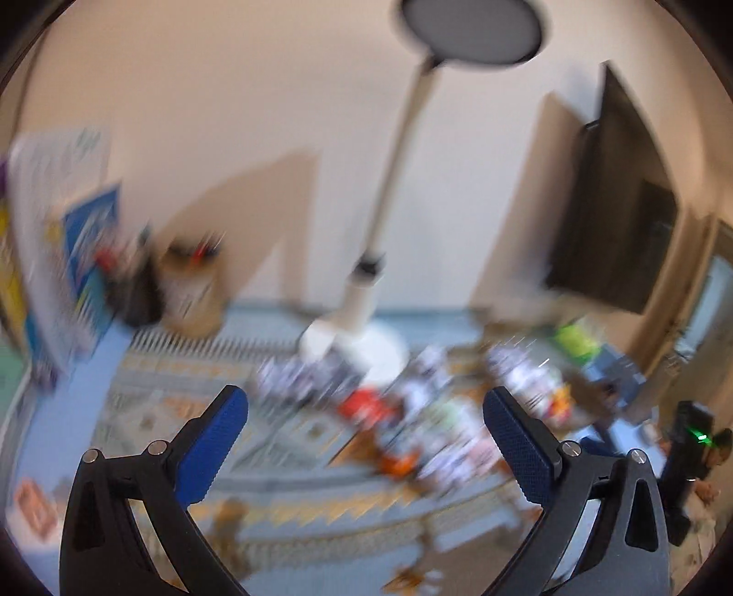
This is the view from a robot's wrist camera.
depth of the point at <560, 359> Roughly 49.0 cm from the viewpoint.
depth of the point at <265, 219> Roughly 37.9 cm from the viewpoint.
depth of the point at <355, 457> Roughly 28.1 cm from the viewpoint.
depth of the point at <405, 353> Roughly 46.3 cm from the viewpoint.
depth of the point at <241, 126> Roughly 29.5 cm from the viewpoint.
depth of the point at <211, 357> Roughly 34.3 cm from the viewpoint.
